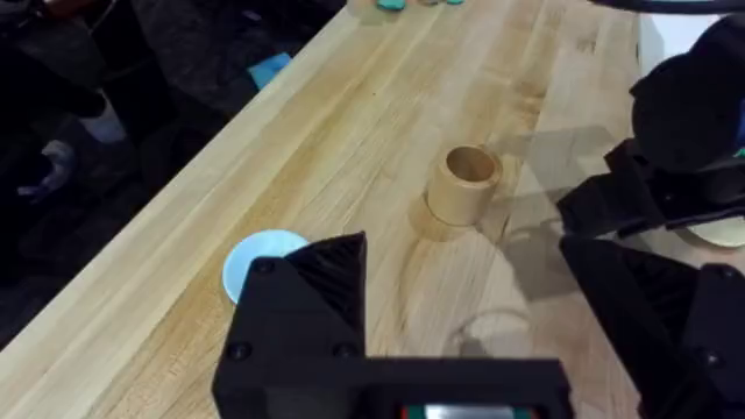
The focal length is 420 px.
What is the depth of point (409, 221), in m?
0.410
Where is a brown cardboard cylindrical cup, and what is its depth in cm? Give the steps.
Position in the image: (451, 186)
Endpoints: (444, 221), (480, 148)
Size in pixels = sqrt((480 - 444)^2 + (221 - 148)^2) = 81 px
True size: about 7.6 cm
Distance from the camera = focal length * true size / size in pixels = 420 * 7.6 / 81 = 39.4 cm
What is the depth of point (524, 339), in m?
0.347
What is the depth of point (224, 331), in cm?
33.7
